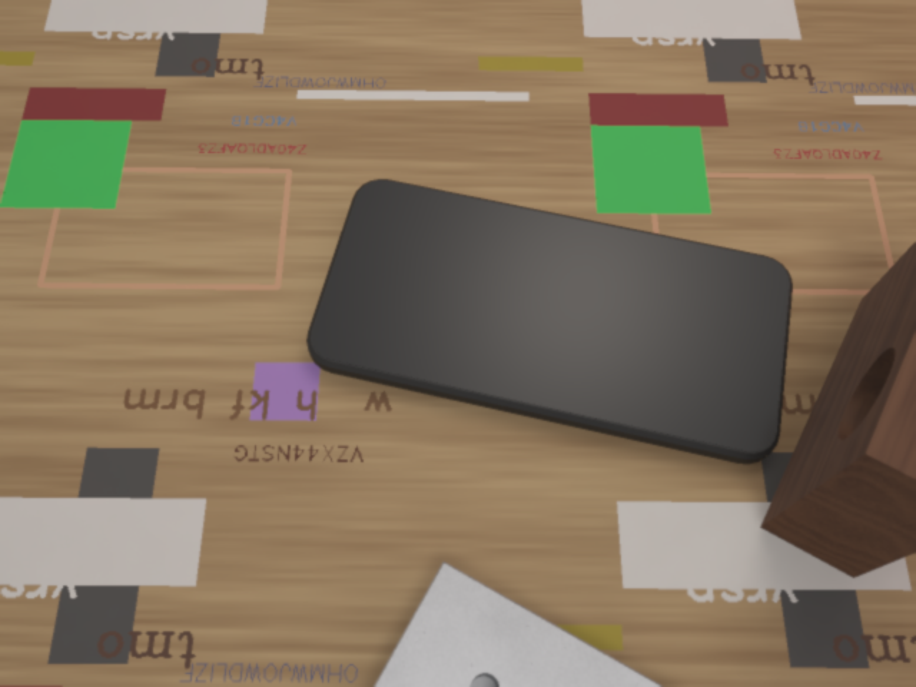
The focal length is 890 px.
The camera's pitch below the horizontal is 66°.
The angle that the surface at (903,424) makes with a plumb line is 90°.
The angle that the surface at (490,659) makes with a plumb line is 90°.
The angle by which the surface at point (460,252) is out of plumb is 90°.
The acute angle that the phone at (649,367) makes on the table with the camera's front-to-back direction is 78°.
